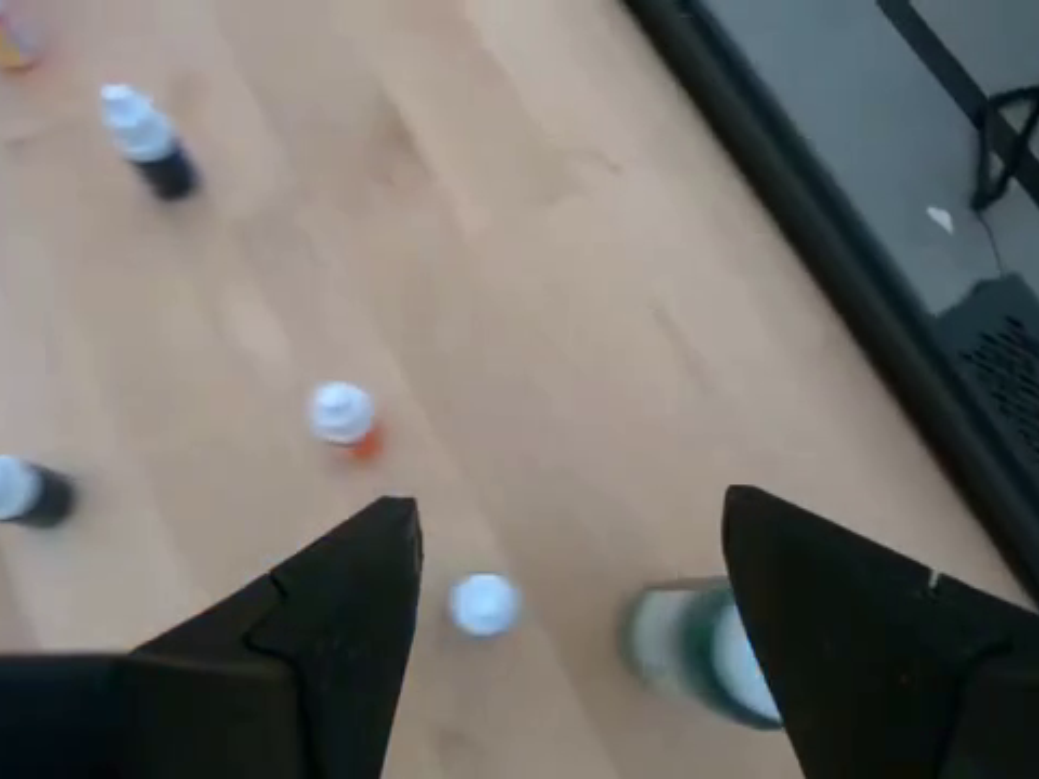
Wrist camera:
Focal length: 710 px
> What's the minimum gripper opening that fits around the white-capped bottle? Reply in plain English.
The white-capped bottle has a width of 0.018 meters.
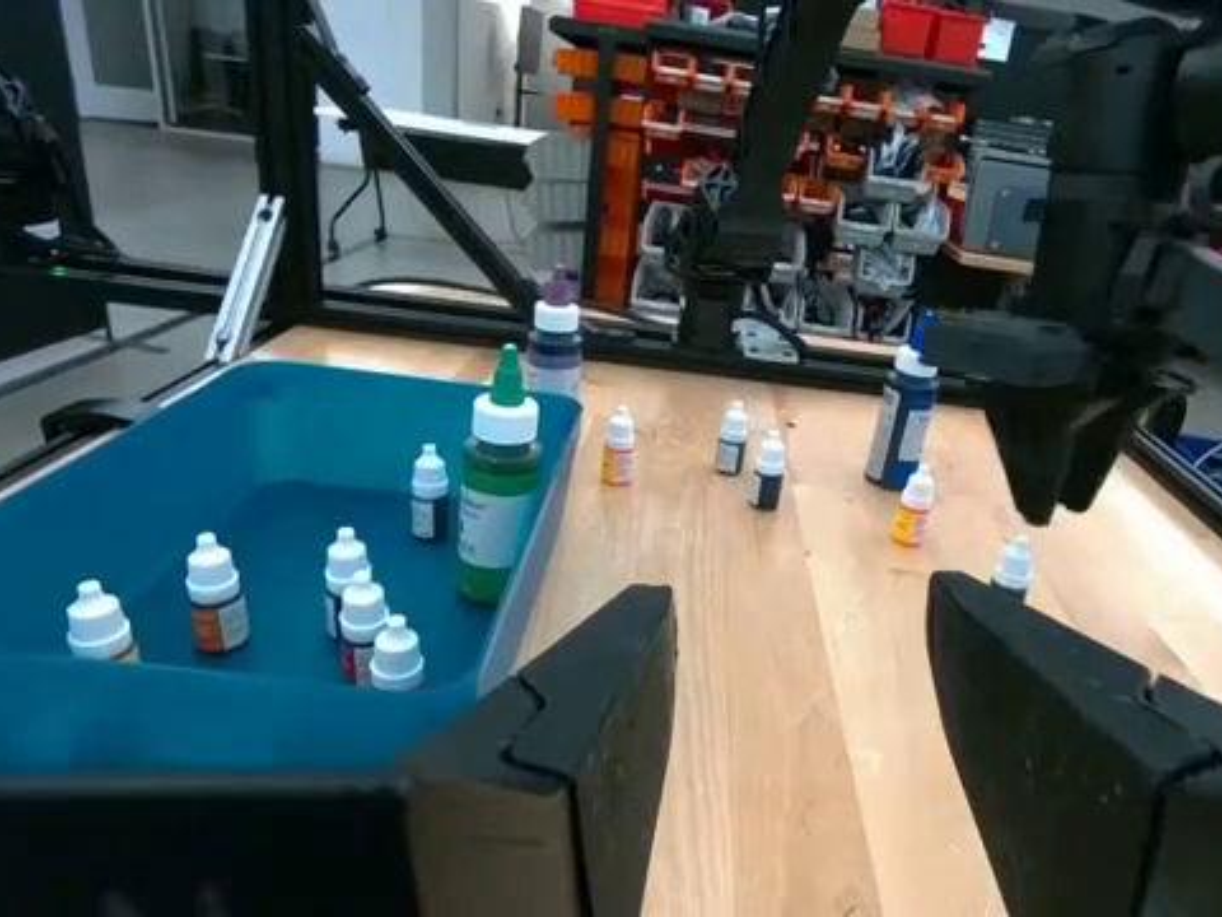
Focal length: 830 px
> What's the minimum gripper opening that fits around the taller green bottle? Reply in plain English.
The taller green bottle has a width of 0.032 meters.
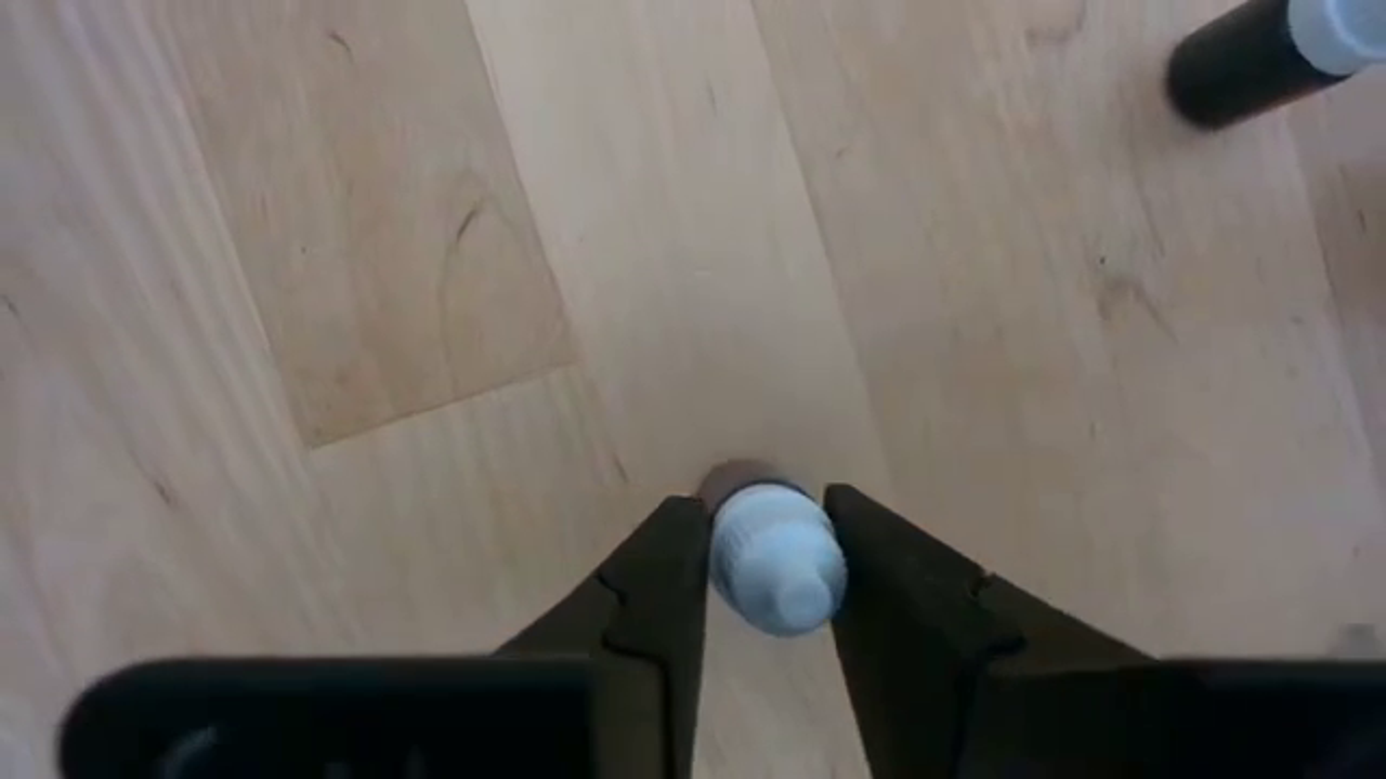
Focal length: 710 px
> What's the minimum gripper opening that fits around the tiny white-capped bottle? Reply in plain English.
The tiny white-capped bottle has a width of 0.016 meters.
